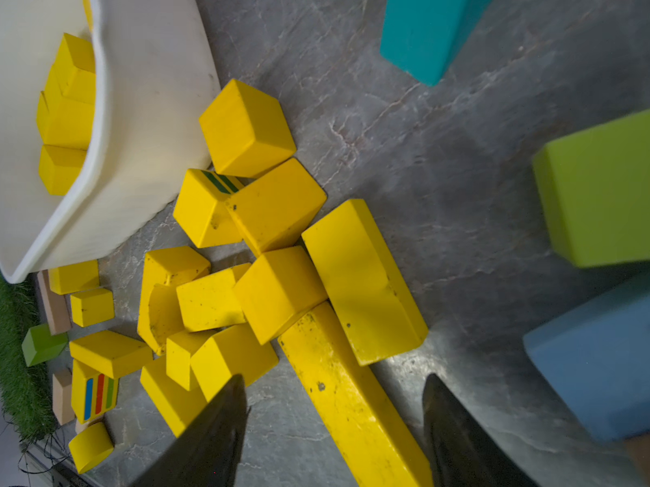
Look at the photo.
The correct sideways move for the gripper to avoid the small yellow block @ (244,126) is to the right.
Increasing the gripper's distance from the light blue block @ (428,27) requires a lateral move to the left.
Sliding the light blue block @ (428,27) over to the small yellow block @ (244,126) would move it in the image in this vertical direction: down.
